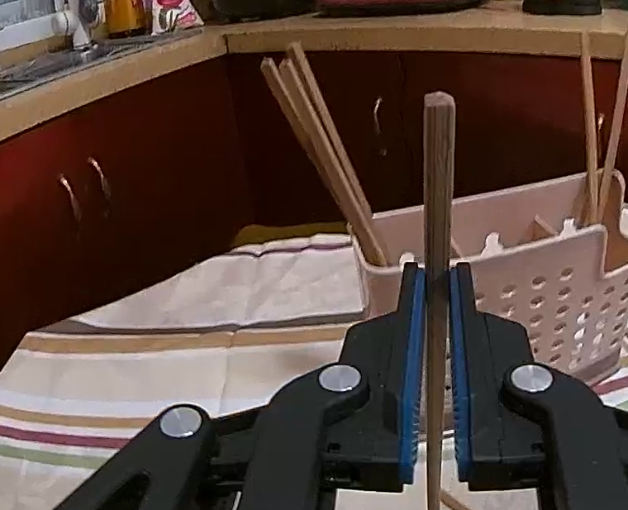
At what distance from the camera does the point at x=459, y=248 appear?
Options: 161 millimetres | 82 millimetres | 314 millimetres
314 millimetres
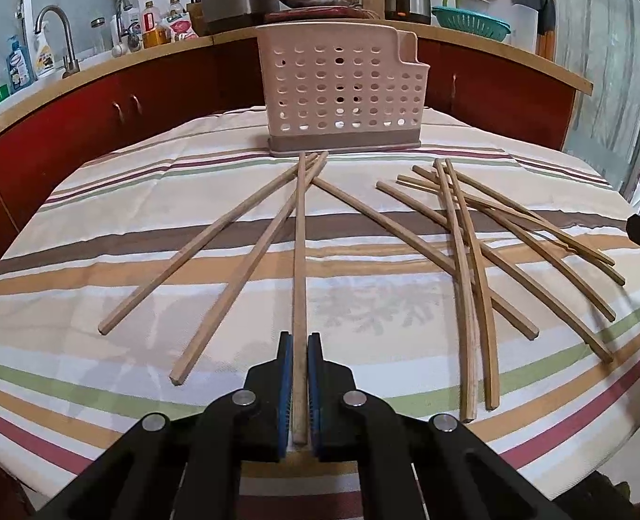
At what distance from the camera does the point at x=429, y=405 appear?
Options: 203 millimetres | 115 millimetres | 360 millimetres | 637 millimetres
115 millimetres
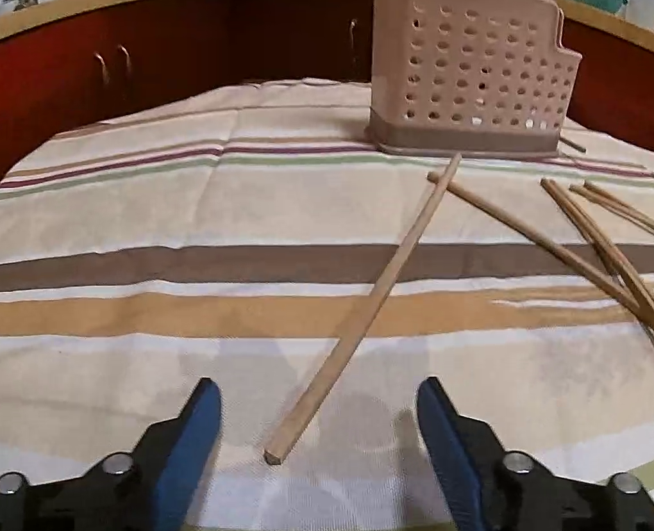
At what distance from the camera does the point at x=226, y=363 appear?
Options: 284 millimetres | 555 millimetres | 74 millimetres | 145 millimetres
145 millimetres
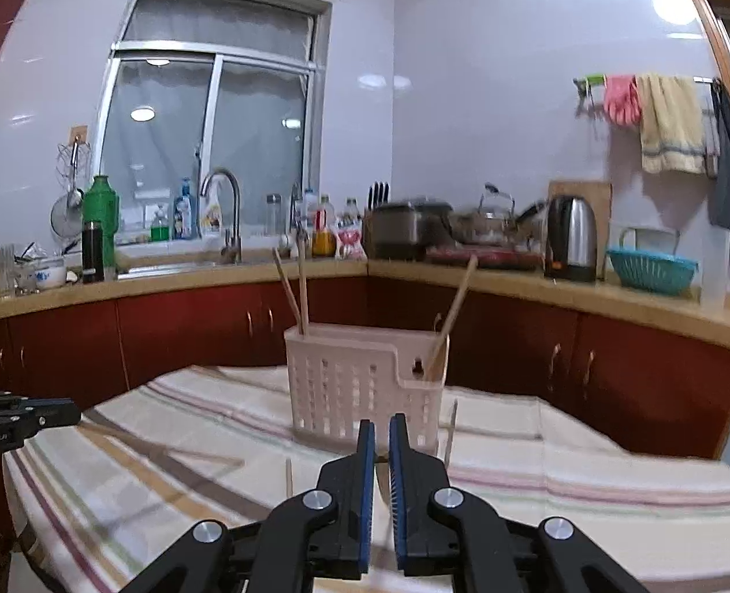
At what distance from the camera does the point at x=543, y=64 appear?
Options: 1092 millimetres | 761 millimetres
1092 millimetres
